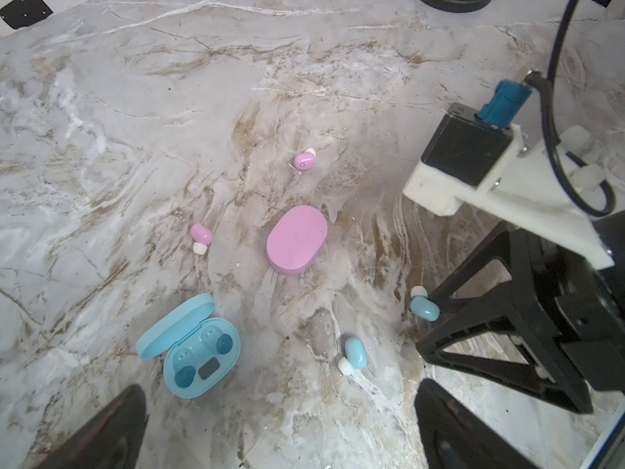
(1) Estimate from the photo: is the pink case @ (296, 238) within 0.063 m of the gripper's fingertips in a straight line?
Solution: no
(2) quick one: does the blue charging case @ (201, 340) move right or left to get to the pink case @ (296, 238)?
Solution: right
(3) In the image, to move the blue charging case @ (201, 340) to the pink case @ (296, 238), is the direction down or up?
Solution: up
